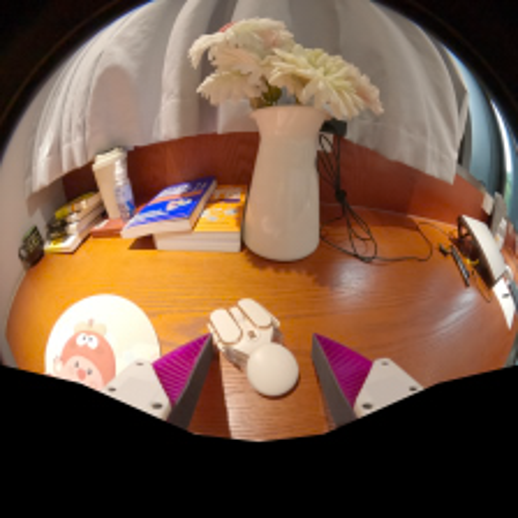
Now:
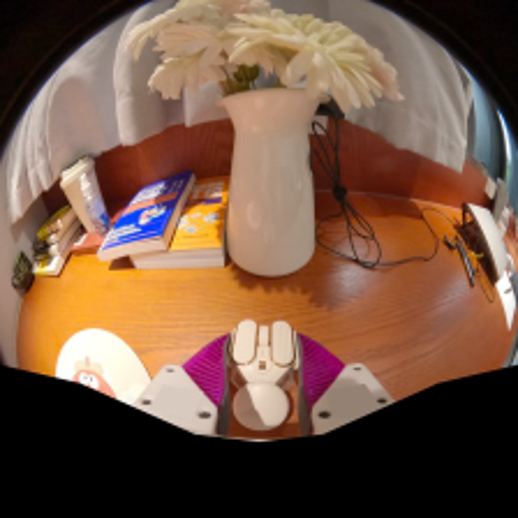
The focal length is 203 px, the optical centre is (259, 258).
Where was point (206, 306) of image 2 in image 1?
[221, 279]
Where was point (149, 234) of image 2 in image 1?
[176, 216]
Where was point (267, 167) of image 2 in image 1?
[283, 164]
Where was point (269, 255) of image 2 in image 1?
[280, 239]
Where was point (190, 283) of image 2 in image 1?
[208, 262]
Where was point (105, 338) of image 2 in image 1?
[116, 302]
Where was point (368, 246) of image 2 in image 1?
[366, 245]
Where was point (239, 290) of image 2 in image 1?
[251, 269]
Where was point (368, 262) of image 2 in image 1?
[366, 257]
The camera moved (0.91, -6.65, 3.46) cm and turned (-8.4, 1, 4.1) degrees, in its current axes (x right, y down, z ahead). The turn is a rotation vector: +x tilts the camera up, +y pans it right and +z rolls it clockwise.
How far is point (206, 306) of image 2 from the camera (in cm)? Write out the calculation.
Same point in image 1: (221, 279)
Lens distortion: small
Corrected for the turn = (221, 279) rotated by (8.4, -1, -4.1) degrees = (218, 252)
Disparity in y = 252 - 306 = -54 px
Pixels from centre = 252 - 258 = -6 px
Depth = (focal length × move down - pixels from centre × move ahead) / disparity = (203 × (-6.65) - (-6) × 3.46) / (-54) = (-1349.95 - (-20.76)) / (-54) = -1329.19 / (-54) = 24.6 cm
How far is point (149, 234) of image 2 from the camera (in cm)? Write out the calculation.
Same point in image 1: (176, 216)
Lens distortion: too large to triangulate
Depth by eye ≈ 24.6 cm
